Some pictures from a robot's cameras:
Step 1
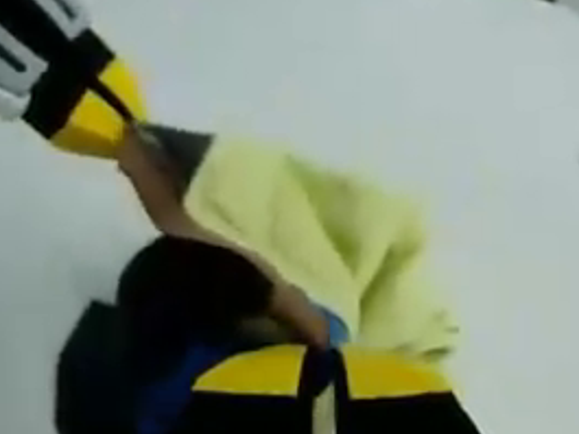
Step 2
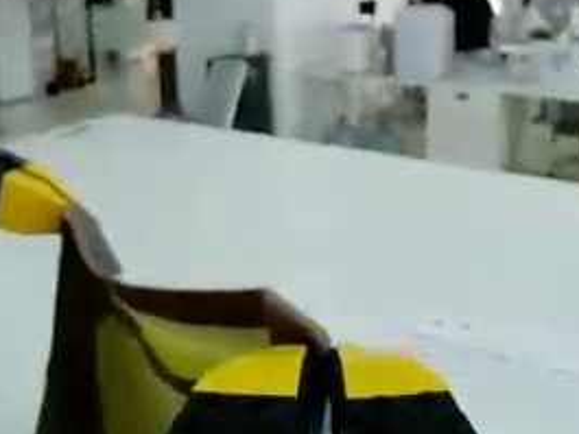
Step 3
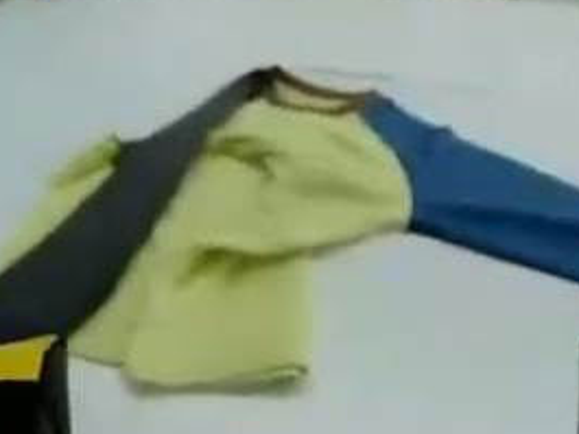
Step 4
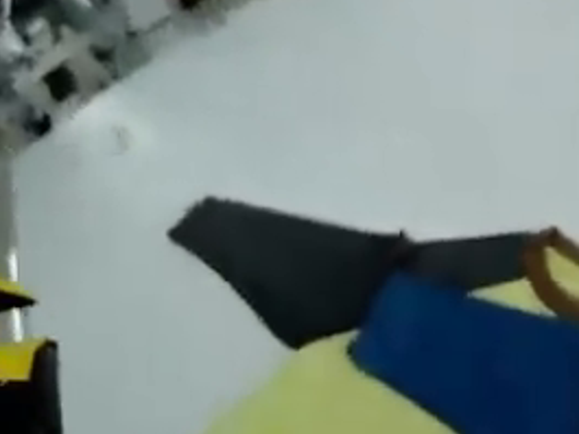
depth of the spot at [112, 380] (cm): 44.3
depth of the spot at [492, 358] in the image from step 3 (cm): 23.8
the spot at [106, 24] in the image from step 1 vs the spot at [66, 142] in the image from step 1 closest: spot at [66, 142] in the image from step 1
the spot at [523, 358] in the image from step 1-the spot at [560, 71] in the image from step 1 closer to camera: spot at [523, 358] in the image from step 1
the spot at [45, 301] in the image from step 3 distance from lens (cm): 28.9
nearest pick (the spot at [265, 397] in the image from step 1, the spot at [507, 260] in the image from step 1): spot at [265, 397] in the image from step 1
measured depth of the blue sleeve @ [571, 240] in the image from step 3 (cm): 29.8
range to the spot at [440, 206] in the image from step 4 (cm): 43.6
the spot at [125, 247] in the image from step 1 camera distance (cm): 30.8
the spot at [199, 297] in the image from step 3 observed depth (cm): 29.2
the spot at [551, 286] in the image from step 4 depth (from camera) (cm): 30.8
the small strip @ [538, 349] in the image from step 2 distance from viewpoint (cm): 46.3
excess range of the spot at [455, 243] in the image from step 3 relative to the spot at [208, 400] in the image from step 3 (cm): 8.3
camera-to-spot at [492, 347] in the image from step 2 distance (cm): 48.1
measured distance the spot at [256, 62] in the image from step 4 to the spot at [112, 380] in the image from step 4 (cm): 81.2
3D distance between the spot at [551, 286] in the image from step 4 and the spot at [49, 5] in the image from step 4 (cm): 643.6
